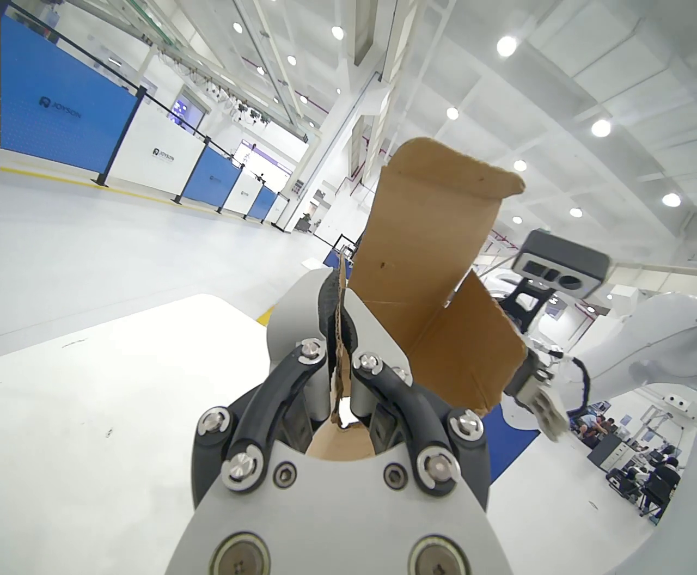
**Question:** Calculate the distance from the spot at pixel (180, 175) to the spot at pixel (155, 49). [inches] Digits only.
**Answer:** 107.2

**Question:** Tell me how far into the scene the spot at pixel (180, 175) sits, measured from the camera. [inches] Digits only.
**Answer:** 150.5

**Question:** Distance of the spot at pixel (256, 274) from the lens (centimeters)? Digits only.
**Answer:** 329.4

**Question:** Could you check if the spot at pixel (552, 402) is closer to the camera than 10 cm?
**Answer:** nope

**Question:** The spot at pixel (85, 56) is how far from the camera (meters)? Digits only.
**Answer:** 2.146

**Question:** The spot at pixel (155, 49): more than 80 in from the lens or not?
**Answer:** yep

